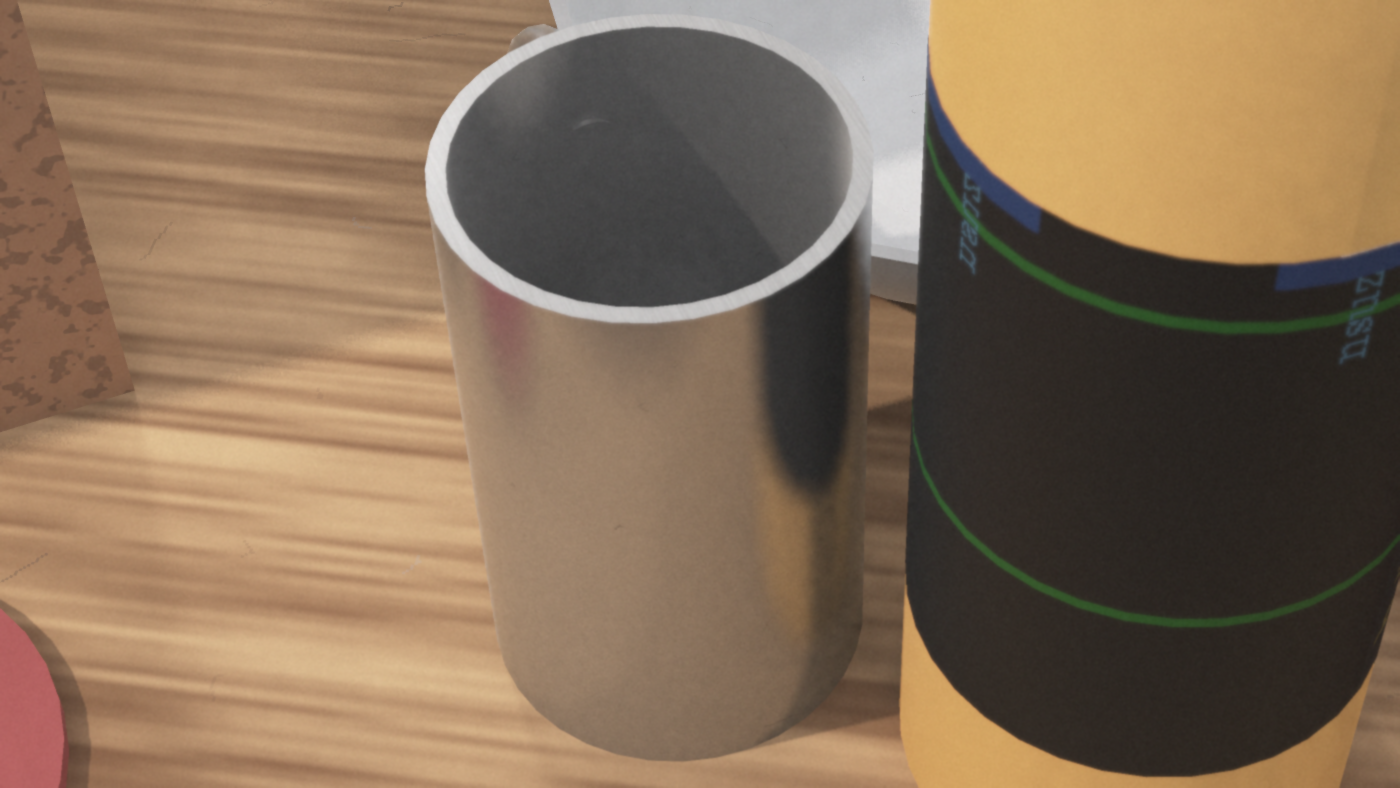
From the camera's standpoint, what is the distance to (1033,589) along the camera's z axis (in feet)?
1.174

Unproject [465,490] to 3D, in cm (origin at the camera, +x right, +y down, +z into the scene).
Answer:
(-4.4, 1.8, 47.4)

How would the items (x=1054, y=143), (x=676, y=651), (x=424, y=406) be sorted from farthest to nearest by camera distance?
(x=424, y=406) → (x=676, y=651) → (x=1054, y=143)

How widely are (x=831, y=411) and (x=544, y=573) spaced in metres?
0.055

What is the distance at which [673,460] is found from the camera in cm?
37.3

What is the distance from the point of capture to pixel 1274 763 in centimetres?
38.4

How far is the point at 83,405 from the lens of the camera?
492 millimetres

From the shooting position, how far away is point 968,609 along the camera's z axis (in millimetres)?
375

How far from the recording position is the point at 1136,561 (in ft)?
1.126

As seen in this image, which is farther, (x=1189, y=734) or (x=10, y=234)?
(x=10, y=234)

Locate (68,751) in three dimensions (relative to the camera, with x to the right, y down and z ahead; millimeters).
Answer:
(-109, 62, 438)

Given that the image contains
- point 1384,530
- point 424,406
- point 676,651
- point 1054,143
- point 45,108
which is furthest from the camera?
point 424,406

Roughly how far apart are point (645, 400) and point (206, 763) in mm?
123

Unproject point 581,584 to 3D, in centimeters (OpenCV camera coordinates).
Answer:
(-1.9, 3.0, 40.0)

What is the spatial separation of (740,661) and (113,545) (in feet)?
0.420

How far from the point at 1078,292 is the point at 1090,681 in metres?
0.078

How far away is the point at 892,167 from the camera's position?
1.715 ft

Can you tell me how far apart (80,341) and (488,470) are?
0.119 metres

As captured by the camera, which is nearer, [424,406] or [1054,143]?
[1054,143]

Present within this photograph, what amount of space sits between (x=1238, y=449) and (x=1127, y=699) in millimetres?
58

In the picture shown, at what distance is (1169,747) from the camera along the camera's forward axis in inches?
14.75

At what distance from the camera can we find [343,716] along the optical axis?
441 millimetres
